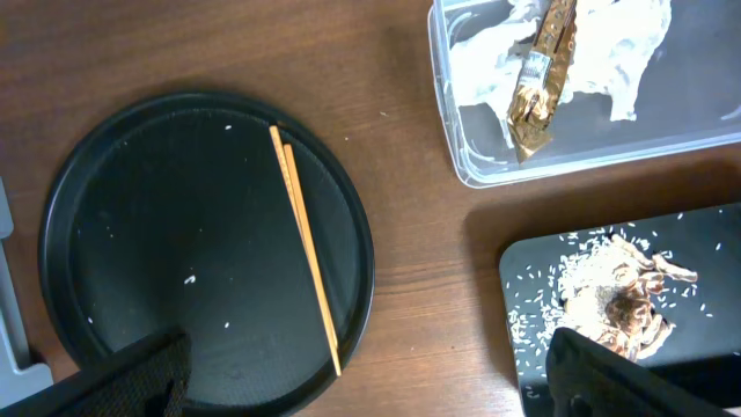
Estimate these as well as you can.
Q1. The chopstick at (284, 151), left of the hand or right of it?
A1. left

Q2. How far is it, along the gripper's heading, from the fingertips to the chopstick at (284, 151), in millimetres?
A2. 305

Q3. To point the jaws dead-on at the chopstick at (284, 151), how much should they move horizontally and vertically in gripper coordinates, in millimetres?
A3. left: 88, down: 37

